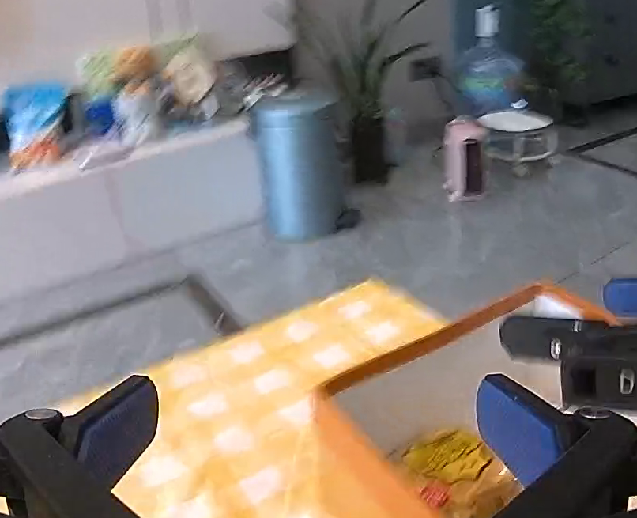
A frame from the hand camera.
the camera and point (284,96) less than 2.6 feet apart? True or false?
false
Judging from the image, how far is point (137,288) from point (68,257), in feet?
0.8
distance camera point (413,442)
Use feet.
1.2
